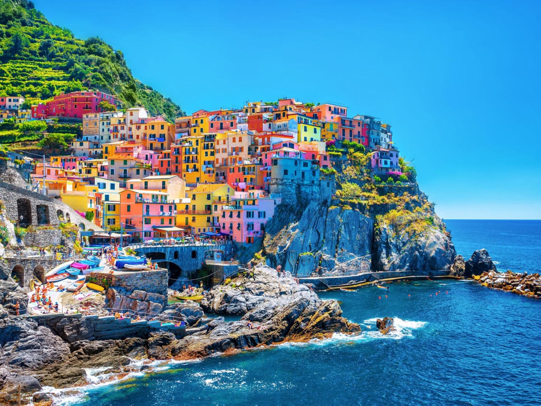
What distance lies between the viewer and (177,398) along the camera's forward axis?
31.9 m

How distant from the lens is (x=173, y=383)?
111ft

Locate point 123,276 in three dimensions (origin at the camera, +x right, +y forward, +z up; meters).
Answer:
(-13.11, 44.42, -6.58)

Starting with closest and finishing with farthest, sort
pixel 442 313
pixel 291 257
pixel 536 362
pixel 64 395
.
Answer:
pixel 64 395, pixel 536 362, pixel 442 313, pixel 291 257

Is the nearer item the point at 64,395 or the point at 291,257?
the point at 64,395

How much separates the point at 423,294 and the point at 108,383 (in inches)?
1739

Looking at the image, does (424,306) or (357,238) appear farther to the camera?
(357,238)

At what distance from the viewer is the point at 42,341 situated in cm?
3493

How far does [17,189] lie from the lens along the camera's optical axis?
5174 centimetres

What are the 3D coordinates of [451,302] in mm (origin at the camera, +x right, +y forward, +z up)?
(22825, 60397, -12572)

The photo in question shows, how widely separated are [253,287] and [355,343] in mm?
16138

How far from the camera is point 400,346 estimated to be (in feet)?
140

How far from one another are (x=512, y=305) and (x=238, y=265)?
3507 cm

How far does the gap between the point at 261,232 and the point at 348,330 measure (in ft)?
94.8

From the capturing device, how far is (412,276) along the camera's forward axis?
7523 cm

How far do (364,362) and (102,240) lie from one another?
124ft

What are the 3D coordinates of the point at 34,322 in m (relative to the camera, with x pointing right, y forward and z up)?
(-16.74, 35.50, -8.47)

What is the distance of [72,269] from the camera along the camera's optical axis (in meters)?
45.6

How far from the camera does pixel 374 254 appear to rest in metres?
76.3

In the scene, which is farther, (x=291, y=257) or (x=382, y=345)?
(x=291, y=257)

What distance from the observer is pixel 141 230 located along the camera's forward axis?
68.2 m

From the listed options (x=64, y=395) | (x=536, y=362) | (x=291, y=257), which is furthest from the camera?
(x=291, y=257)

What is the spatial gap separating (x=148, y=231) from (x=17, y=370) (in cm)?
3683
